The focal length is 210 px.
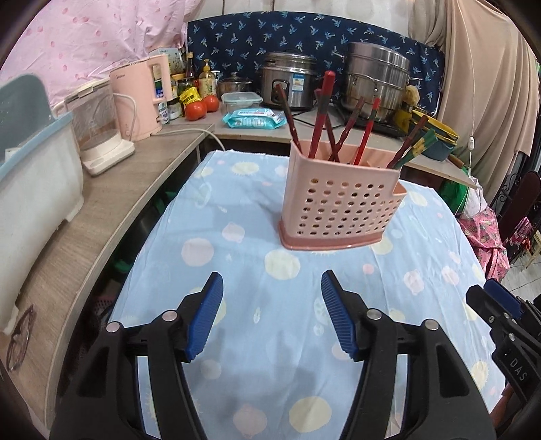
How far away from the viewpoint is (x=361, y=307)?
3.08 inches

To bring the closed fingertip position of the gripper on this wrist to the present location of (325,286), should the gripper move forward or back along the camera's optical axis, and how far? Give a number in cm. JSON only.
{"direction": "back", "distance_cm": 2.0}

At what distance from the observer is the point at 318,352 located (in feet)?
0.653

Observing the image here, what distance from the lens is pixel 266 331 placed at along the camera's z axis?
0.708 ft

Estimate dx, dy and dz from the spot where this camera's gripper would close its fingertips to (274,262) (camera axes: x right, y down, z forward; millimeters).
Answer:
(5, 24, 154)

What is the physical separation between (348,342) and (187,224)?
0.305m

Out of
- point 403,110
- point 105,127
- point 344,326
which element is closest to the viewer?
point 344,326

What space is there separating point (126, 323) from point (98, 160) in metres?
0.385

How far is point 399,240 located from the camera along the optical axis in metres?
0.332

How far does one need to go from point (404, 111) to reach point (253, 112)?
71.6cm

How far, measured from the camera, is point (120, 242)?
259mm

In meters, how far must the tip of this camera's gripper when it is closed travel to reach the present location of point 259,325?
0.127

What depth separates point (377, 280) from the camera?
0.270 m

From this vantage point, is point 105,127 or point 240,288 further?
point 105,127

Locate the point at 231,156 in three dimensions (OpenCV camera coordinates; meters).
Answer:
(-0.098, -0.156, 0.495)

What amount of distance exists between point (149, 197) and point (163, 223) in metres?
0.060

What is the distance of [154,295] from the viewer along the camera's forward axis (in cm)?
22.9

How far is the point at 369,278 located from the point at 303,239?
116 mm

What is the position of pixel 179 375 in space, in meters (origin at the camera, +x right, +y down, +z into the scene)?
(-0.028, 0.047, 0.045)

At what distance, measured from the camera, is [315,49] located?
2.549ft

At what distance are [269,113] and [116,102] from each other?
1.599 feet

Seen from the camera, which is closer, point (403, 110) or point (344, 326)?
point (344, 326)

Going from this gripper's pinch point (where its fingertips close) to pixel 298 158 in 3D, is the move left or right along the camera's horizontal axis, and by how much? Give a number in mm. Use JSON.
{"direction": "right", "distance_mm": 30}

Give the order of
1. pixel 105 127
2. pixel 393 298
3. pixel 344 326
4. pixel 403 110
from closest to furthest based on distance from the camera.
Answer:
pixel 344 326 < pixel 393 298 < pixel 105 127 < pixel 403 110

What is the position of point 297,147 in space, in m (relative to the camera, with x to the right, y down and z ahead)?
(0.030, -0.084, 0.230)

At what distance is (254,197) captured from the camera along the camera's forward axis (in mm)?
379

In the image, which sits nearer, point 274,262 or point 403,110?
point 274,262
